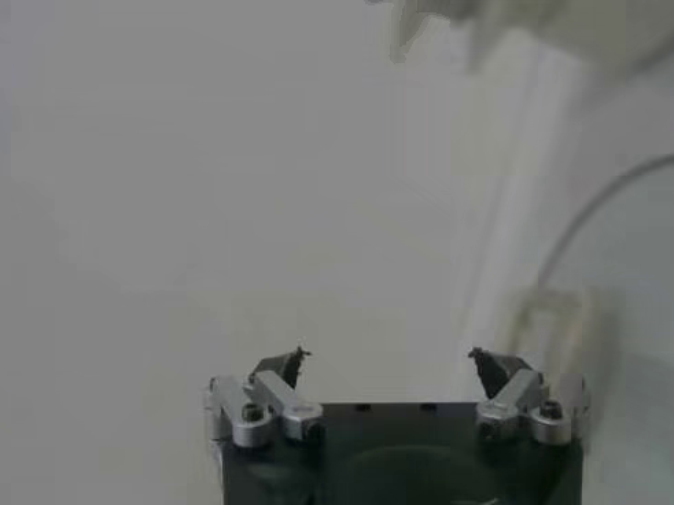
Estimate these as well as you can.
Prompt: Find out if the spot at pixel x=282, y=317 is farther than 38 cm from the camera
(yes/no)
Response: Yes

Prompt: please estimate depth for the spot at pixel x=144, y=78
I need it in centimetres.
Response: From the lens, the spot at pixel x=144, y=78 is about 52.3 cm away.

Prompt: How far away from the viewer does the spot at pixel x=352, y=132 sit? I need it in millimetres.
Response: In camera coordinates, the spot at pixel x=352, y=132 has a depth of 538 mm.

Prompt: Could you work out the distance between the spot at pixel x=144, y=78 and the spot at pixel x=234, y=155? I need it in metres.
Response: As the crow flies, the spot at pixel x=144, y=78 to the spot at pixel x=234, y=155 is 0.129 m.

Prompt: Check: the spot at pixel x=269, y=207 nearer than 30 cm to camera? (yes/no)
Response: No

